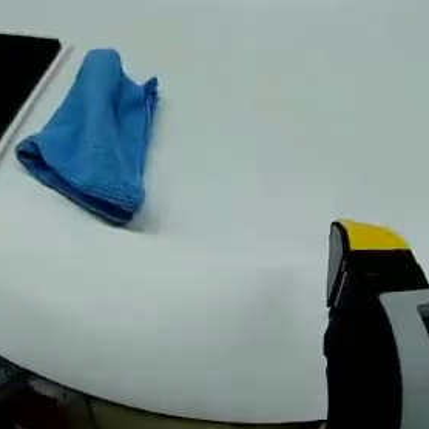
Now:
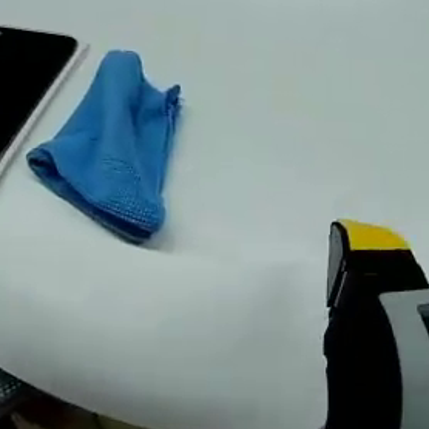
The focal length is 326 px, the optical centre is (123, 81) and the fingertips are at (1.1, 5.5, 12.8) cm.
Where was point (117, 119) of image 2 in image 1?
[99, 111]
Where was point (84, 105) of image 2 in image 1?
[68, 100]
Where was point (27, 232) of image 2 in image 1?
[17, 220]
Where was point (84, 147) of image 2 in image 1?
[68, 137]
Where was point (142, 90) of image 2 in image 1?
[122, 84]
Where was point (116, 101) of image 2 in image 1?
[98, 94]
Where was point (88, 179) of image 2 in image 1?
[73, 165]
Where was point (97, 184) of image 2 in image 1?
[81, 168]
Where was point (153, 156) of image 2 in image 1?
[133, 144]
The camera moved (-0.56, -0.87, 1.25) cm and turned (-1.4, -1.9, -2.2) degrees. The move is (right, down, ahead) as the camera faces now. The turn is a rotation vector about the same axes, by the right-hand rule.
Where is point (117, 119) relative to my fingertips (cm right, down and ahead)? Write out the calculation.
Same point in image 1: (99, 111)
Lens distortion: small
With the camera's turn undone = (99, 111) rotated by (1.4, 1.9, 2.2) degrees = (109, 102)
Parallax in y = 102 − 119 = -17 px
Pixels from centre = 102 − 81 = 21 px
Depth = (focal length × move down − pixels from centre × move ahead) / parallax = (326 × (-0.87) − 21 × 1.25) / (-17) = (-283.62 − 26.25) / (-17) = -309.87 / (-17) = 18.2 cm
Right of the camera = (x − centre x) × depth / focal length = (117 − 123) × 18.2 / 326 = -0.3 cm
Down from the camera = (y − centre y) × depth / focal length = (119 − 81) × 18.2 / 326 = 2.1 cm
From the fingertips = (right, down, depth) − fingertips = (-0.3, 2.1, 18.2) − (1.1, 5.5, 12.8) = (-1.4, -3.4, 5.4) cm
If I closed now, would that point be between the fingertips? no
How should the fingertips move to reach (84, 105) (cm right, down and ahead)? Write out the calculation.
Same point in image 1: (68, 100)
Lens distortion: small
With the camera's turn undone = (68, 100) rotated by (1.4, 1.9, 2.2) degrees = (79, 90)
Parallax in y = 90 − 105 = -15 px
Pixels from centre = 90 − 81 = 9 px
Depth = (focal length × move down − pixels from centre × move ahead) / parallax = (326 × (-0.87) − 9 × 1.25) / (-15) = (-283.62 − 11.25) / (-15) = -294.87 / (-15) = 19.7 cm
Right of the camera = (x − centre x) × depth / focal length = (84 − 123) × 19.7 / 326 = -2.4 cm
Down from the camera = (y − centre y) × depth / focal length = (105 − 81) × 19.7 / 326 = 1.5 cm
From the fingertips = (right, down, depth) − fingertips = (-2.4, 1.5, 19.7) − (1.1, 5.5, 12.8) = (-3.5, -4.0, 6.9) cm
If I closed now, would that point be between the fingertips? no
